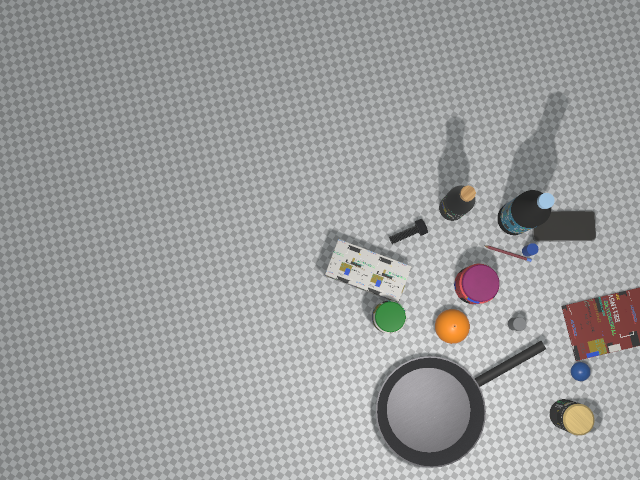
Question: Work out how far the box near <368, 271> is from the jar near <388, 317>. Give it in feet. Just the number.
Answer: 0.4

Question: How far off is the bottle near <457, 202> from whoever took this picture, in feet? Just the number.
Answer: 6.1

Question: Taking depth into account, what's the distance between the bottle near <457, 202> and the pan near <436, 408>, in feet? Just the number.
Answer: 1.5

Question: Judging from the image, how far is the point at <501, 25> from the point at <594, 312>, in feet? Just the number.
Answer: 2.3

